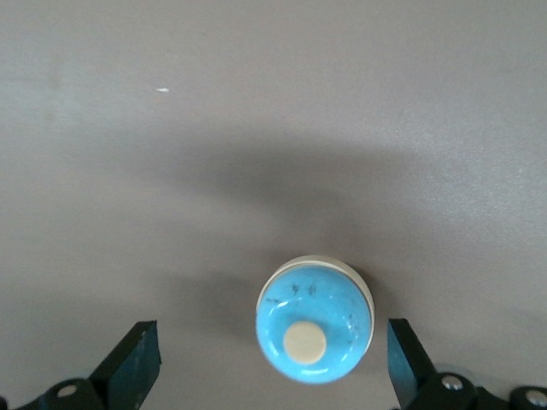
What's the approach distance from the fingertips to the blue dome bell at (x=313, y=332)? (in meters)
Estimated 0.014 meters.

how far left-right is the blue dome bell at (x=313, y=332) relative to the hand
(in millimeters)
Should be 18 millimeters to the right.

